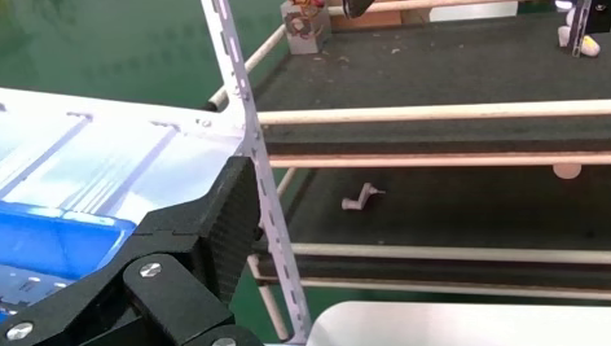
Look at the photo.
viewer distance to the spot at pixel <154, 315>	10.1 cm.
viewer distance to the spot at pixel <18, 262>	53.1 cm.
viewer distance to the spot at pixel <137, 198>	65.4 cm.
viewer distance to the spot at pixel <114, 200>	65.3 cm.
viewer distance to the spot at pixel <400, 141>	124.7 cm.
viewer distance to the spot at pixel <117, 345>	10.9 cm.
